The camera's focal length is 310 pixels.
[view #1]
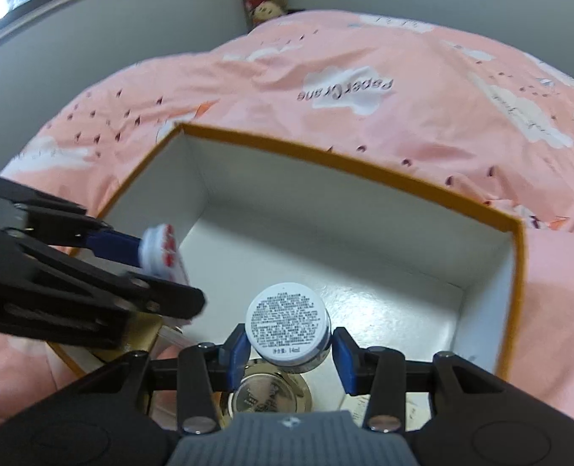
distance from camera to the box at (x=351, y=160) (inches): 8.7
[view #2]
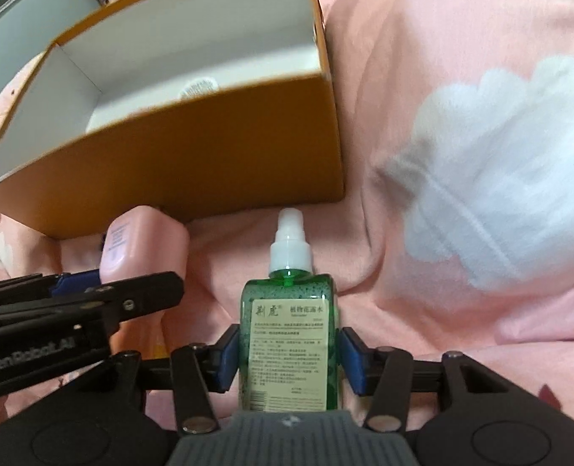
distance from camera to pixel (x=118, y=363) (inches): 3.1
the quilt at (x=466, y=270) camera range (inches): 4.9
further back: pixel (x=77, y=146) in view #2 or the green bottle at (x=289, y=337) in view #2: pixel (x=77, y=146) in view #2
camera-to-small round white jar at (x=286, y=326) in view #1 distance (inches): 5.0
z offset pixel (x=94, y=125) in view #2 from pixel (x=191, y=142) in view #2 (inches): 6.7
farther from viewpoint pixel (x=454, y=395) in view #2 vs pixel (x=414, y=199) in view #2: pixel (x=414, y=199) in view #2
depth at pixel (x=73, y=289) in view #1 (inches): 3.9
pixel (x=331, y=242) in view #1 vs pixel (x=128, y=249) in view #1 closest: pixel (x=128, y=249) in view #1
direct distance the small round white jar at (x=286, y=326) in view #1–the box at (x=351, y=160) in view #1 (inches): 5.5
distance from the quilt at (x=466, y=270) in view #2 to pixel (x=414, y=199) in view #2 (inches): 1.6
